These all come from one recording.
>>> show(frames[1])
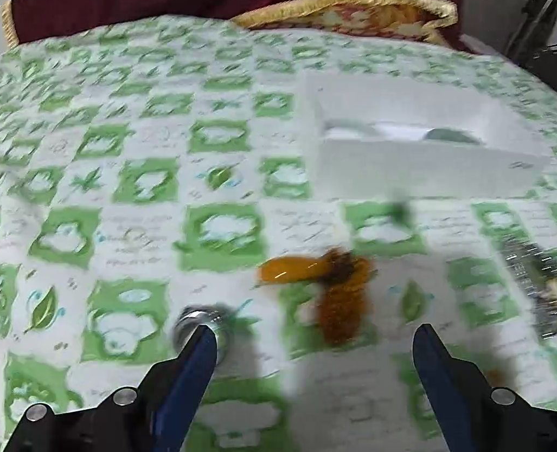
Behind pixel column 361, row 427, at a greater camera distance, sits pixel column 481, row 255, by 6 cm.
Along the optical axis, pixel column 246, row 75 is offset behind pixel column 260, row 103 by 4 cm.
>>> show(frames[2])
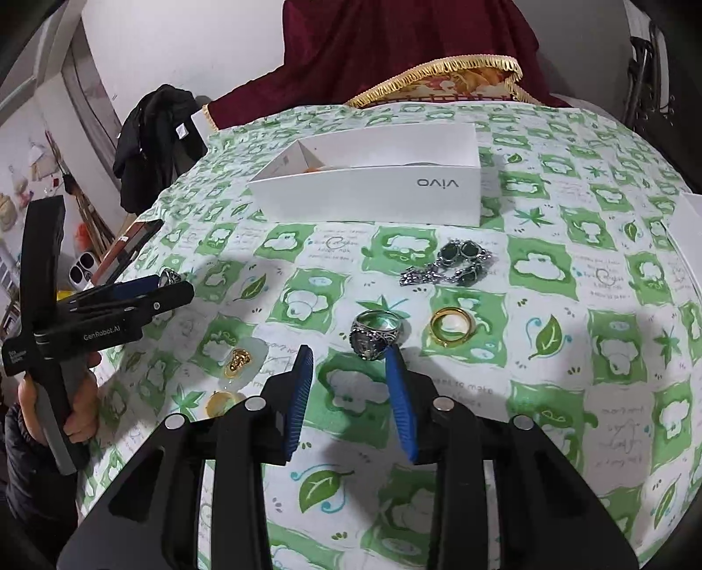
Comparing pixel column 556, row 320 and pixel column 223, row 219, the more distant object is pixel column 223, row 219.
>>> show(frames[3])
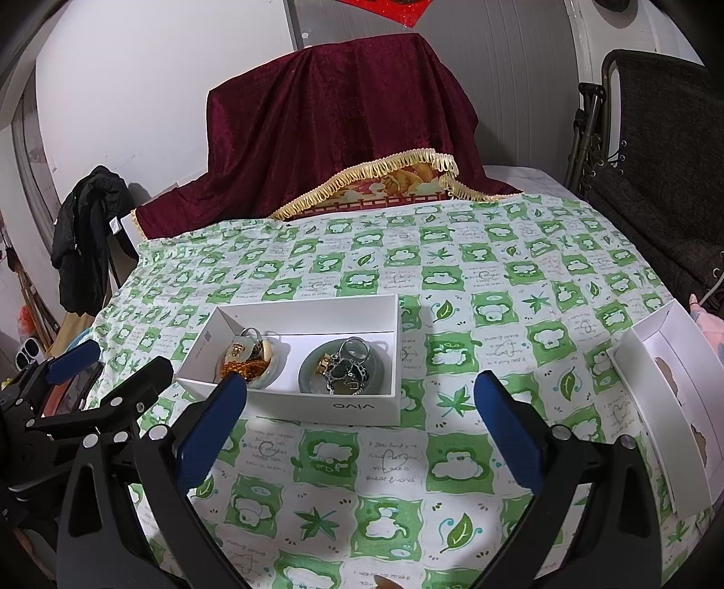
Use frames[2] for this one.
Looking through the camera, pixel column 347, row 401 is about 12 cm away.
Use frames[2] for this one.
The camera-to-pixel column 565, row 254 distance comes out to 13 cm.
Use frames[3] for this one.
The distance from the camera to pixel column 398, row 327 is 20 cm.
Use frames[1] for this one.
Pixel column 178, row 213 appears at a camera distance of 18 cm.
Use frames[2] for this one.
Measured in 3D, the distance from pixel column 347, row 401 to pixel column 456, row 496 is 8 cm.
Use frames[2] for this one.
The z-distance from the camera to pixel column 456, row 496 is 4 cm.
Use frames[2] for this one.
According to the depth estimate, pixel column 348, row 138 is 24 cm from the camera.
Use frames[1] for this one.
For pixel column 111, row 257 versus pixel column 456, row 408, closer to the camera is pixel column 456, row 408.
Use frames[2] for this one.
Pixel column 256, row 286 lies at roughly 19 cm from the camera.
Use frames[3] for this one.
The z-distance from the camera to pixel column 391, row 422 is 18 cm.
